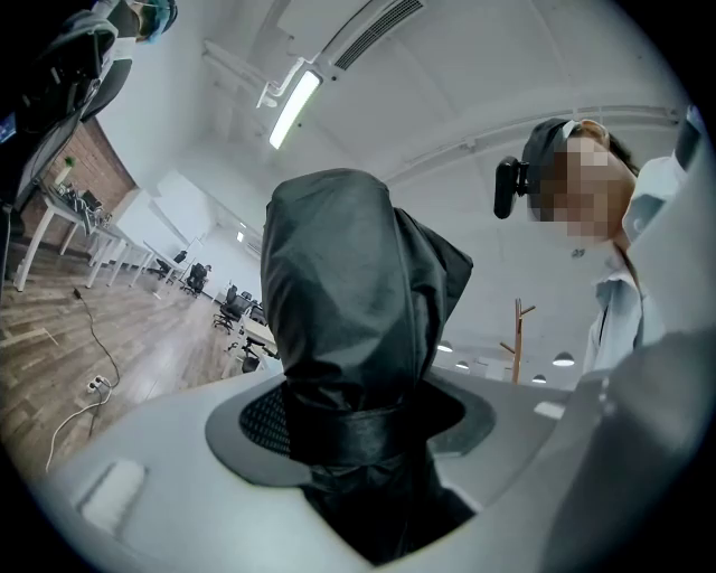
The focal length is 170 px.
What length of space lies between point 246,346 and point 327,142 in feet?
13.32

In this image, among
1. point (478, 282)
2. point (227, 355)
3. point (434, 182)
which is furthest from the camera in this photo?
point (478, 282)

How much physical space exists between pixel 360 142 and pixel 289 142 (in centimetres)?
130.8

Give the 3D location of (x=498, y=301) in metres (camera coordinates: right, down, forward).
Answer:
(3.879, 0.521, 3.689)

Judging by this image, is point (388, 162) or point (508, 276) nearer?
point (388, 162)

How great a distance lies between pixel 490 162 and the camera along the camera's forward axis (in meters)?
1.48

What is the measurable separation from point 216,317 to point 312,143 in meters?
5.19

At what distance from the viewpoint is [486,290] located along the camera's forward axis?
361.7cm

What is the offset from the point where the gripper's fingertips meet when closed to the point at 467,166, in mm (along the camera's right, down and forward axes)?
(1469, -1566, 1580)

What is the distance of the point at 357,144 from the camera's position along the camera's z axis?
79.18 inches

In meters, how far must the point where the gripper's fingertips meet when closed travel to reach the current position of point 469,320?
6.29

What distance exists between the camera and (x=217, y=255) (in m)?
4.70

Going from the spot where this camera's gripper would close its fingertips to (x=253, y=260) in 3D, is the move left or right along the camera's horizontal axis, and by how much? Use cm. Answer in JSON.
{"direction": "left", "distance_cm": 355.0}

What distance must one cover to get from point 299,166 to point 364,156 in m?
1.37

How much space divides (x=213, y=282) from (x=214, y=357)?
12.317ft

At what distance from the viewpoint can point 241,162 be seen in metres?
2.47

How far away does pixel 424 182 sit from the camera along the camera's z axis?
222.5cm

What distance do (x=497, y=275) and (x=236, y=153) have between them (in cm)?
596.0

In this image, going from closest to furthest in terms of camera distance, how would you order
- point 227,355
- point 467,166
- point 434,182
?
point 467,166 → point 434,182 → point 227,355

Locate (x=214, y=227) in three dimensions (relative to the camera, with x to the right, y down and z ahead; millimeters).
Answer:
(-4686, -1838, 4584)

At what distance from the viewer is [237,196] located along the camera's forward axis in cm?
252.3

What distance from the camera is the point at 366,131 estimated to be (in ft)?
5.84

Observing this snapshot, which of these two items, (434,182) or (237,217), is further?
(237,217)

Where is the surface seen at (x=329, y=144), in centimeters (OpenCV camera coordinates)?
(-36.7, -210.7, 215.1)

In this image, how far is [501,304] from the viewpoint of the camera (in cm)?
371.5

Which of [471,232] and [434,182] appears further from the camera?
[471,232]

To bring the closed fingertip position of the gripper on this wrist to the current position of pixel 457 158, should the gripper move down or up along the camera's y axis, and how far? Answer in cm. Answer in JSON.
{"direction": "up", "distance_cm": 155.1}
